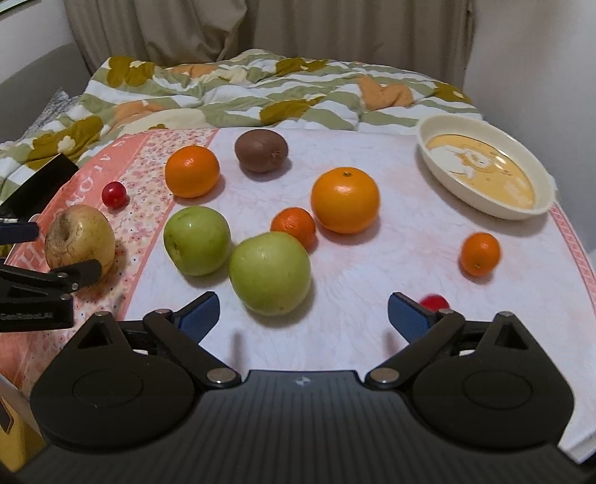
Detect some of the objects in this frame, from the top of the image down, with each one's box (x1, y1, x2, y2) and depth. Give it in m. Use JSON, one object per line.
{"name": "beige curtain", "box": [64, 0, 474, 87], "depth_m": 1.061}
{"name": "striped floral blanket", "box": [0, 50, 481, 202], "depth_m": 0.901}
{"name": "white oval dish", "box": [417, 115, 555, 220], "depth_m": 0.323}
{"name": "brown kiwi", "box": [235, 129, 288, 173], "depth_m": 0.267}
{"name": "orange fruit", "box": [165, 145, 220, 198], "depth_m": 0.246}
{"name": "orange fruit", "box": [311, 168, 380, 234], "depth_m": 0.209}
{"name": "red cherry tomato", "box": [101, 181, 128, 210], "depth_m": 0.250}
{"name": "green apple", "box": [163, 206, 231, 276], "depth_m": 0.184}
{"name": "orange fruit", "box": [270, 207, 316, 251], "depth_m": 0.207}
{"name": "green apple", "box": [229, 232, 311, 316], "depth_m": 0.165}
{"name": "orange fruit", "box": [460, 233, 501, 277], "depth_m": 0.187}
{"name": "red cherry tomato", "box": [419, 294, 450, 312], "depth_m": 0.167}

